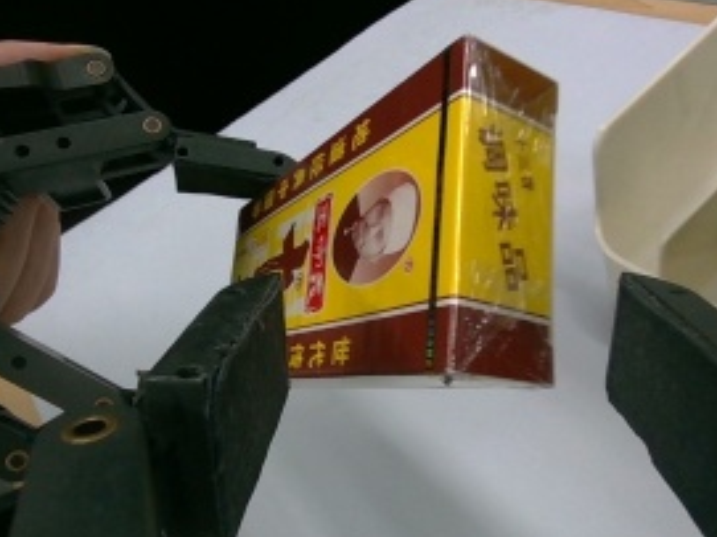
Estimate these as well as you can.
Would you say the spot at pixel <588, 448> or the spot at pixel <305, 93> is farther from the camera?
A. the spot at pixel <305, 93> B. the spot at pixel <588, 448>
A
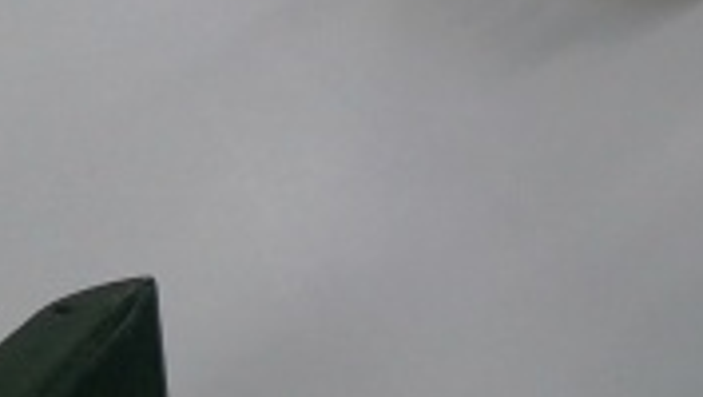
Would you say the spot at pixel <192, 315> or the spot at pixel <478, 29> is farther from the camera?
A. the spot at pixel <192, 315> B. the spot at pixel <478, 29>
B
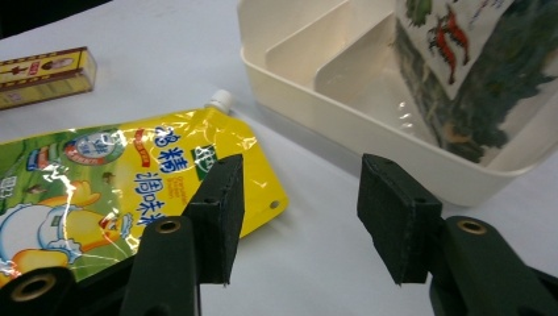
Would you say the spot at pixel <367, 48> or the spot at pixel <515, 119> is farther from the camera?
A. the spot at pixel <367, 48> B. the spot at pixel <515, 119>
A
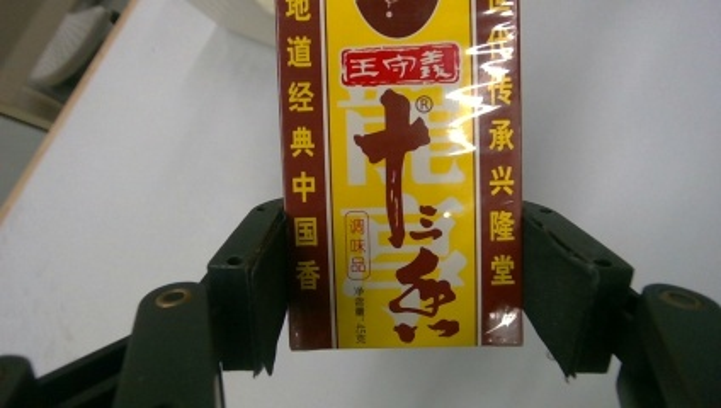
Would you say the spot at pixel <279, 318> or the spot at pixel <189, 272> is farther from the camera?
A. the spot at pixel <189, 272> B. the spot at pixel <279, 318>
A
